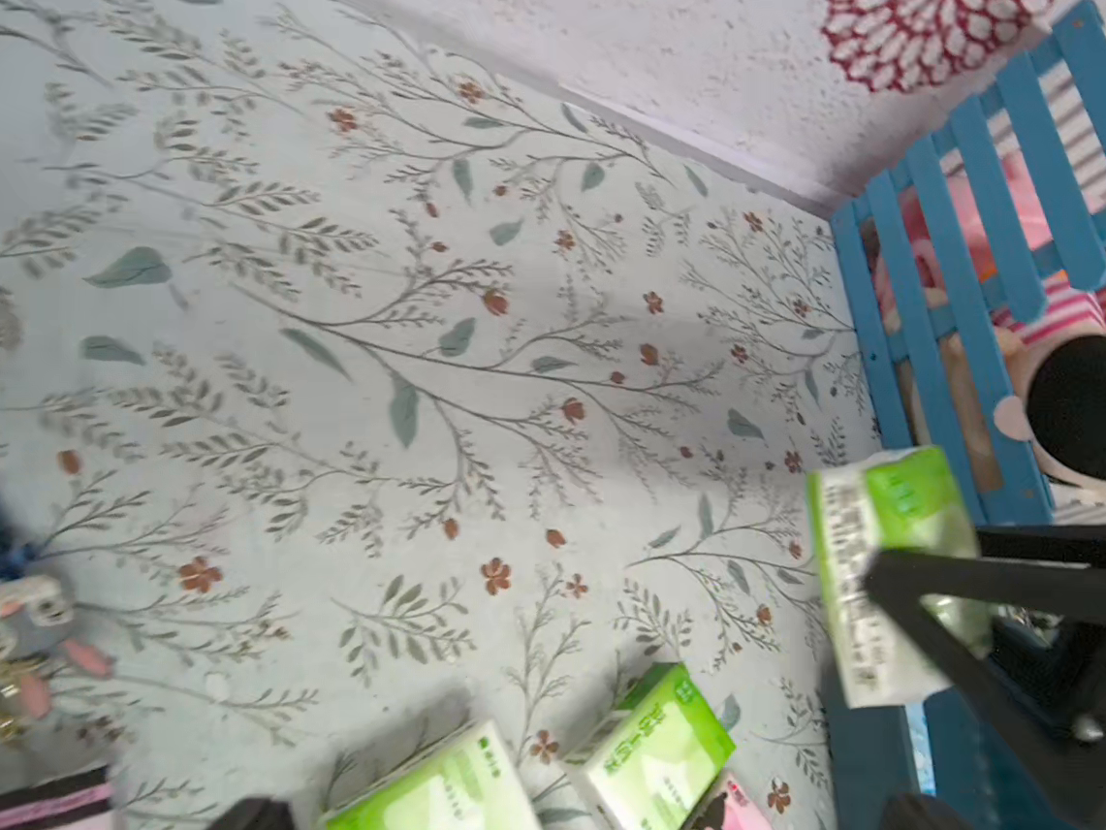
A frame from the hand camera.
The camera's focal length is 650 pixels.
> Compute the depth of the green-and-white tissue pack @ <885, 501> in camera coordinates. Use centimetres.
~20.7 cm
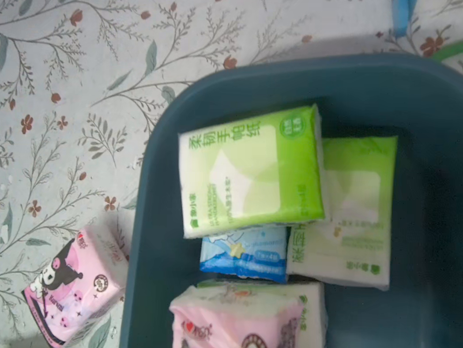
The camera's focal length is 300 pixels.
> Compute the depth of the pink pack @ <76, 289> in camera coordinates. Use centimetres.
~20.4 cm
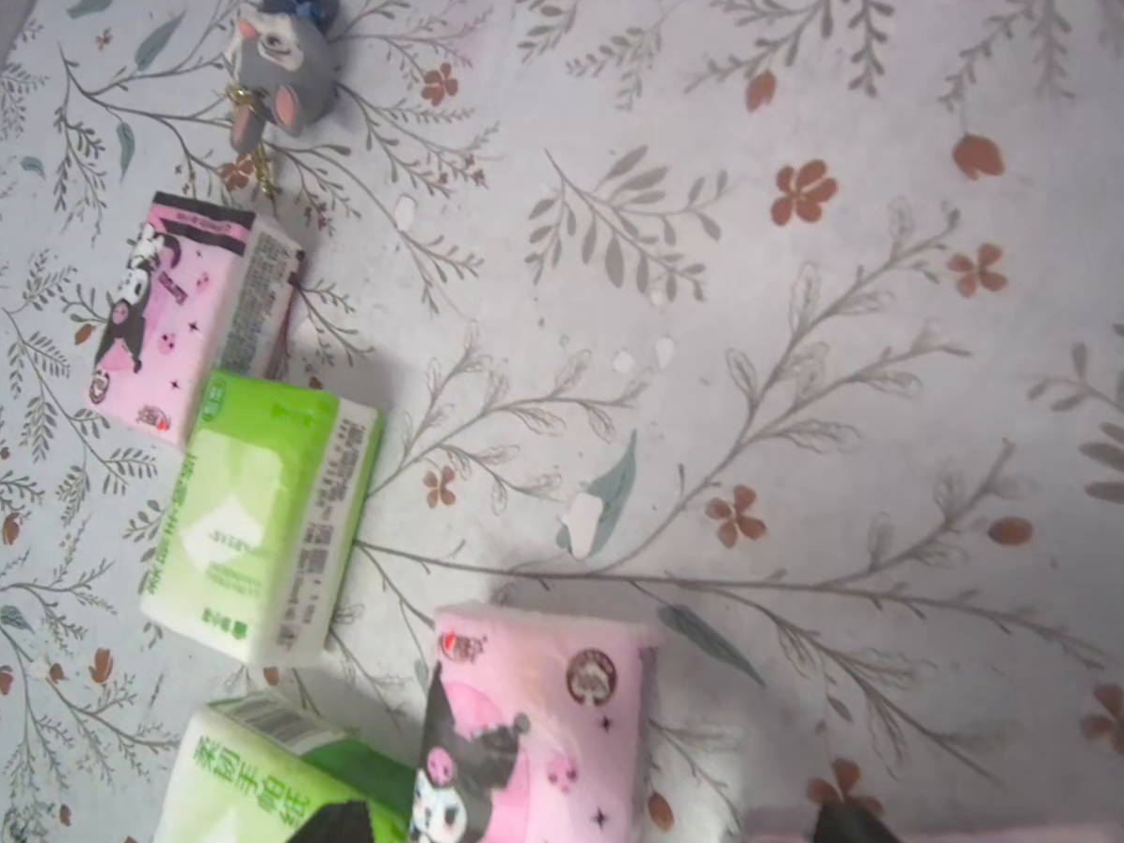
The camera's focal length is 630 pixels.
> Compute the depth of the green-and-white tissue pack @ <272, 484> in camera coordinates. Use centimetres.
~17.2 cm
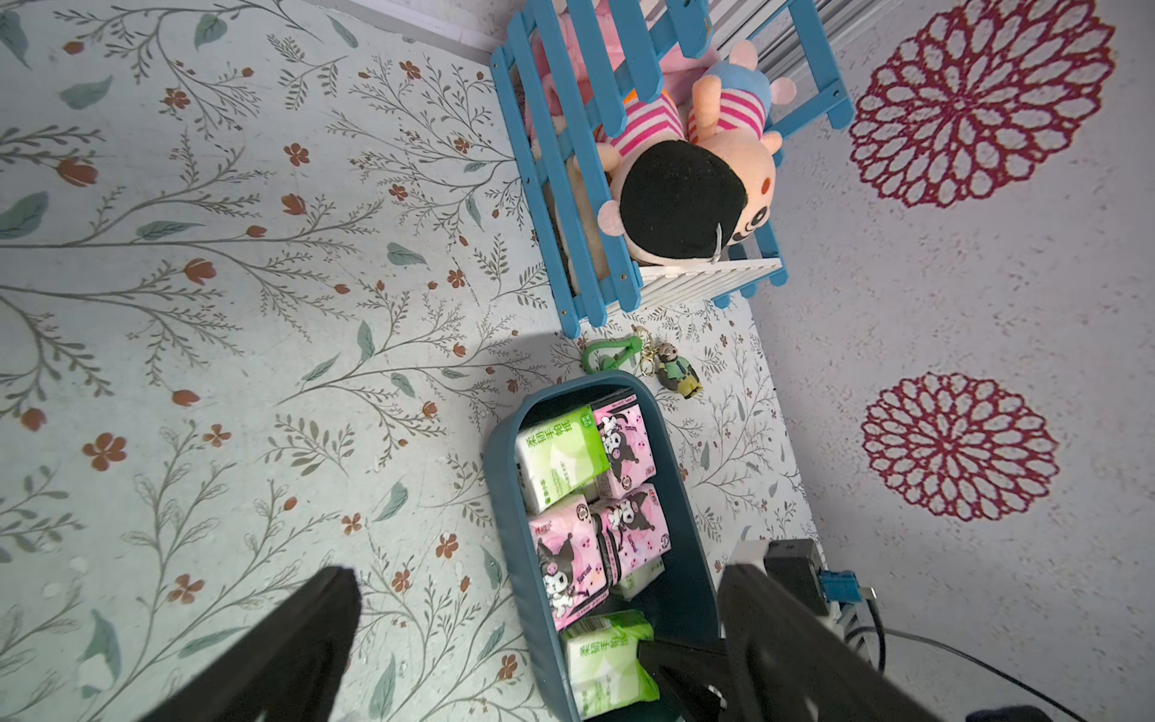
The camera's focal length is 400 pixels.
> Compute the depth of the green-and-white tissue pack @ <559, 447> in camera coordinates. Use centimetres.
~30.3 cm
